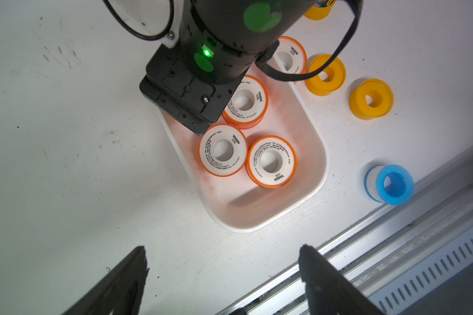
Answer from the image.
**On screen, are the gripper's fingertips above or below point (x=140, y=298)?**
Above

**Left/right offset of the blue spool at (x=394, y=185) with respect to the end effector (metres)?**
Right 0.25 metres

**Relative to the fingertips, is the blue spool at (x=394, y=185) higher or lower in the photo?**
Higher

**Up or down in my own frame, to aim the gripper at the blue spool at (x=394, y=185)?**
Down

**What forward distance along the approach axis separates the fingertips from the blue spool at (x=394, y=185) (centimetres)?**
15 centimetres

